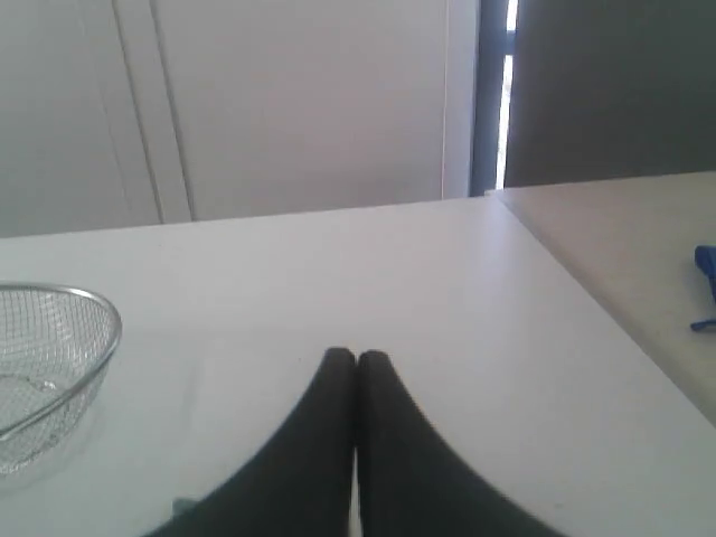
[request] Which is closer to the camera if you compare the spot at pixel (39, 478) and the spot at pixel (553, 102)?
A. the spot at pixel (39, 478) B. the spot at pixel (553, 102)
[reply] A
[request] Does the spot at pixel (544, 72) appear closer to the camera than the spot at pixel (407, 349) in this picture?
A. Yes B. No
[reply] B
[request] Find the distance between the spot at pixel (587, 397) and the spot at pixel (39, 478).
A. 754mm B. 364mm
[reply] B
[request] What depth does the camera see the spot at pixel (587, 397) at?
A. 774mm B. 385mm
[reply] B
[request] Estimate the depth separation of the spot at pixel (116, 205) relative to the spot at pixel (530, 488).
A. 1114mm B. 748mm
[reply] B
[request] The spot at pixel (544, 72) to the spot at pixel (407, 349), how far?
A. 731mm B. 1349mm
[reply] A
